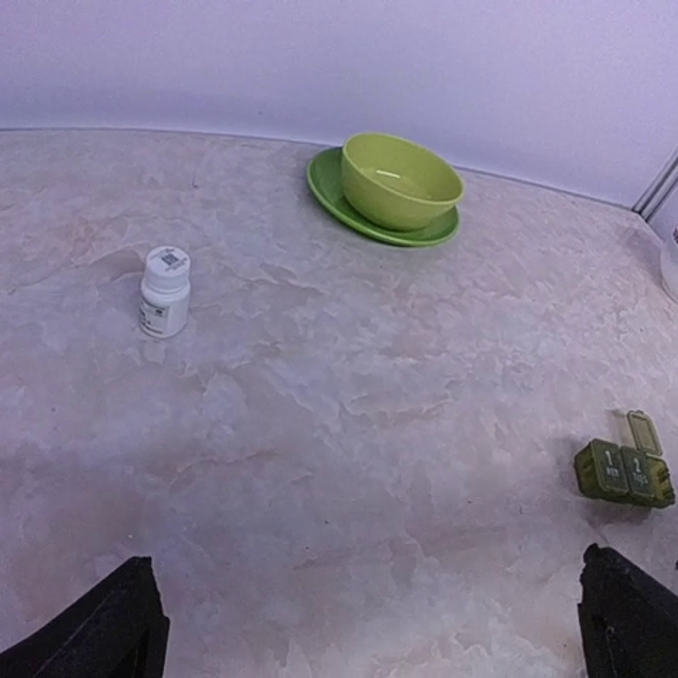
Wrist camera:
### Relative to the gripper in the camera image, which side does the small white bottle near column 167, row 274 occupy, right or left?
left

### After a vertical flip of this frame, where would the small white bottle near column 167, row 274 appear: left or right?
left

